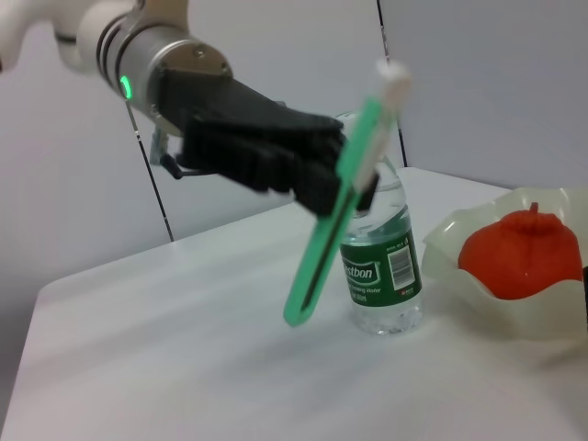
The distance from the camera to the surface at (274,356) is 47 cm.
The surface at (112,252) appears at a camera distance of 82 cm.
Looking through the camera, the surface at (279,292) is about 58 cm away.
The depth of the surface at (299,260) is 66 cm.
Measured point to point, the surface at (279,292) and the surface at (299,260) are 8 cm apart.
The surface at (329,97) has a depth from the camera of 87 cm.
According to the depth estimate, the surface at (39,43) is 72 cm from the camera.
